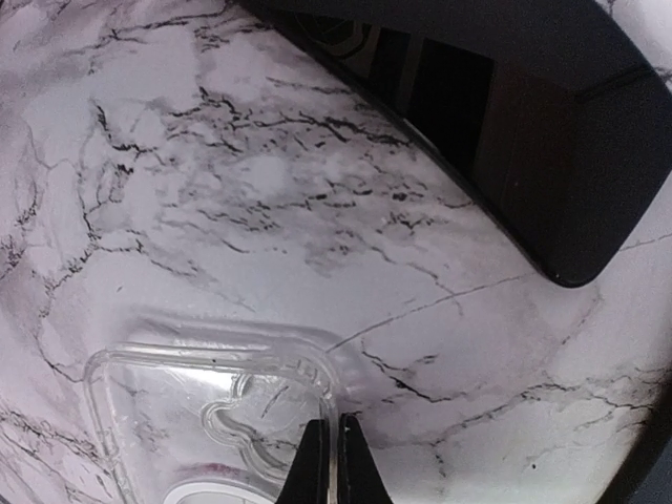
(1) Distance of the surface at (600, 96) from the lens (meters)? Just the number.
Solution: 0.069
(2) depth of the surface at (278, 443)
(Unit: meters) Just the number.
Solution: 0.098
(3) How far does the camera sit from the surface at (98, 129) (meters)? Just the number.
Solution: 0.097
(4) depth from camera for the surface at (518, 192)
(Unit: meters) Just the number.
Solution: 0.076
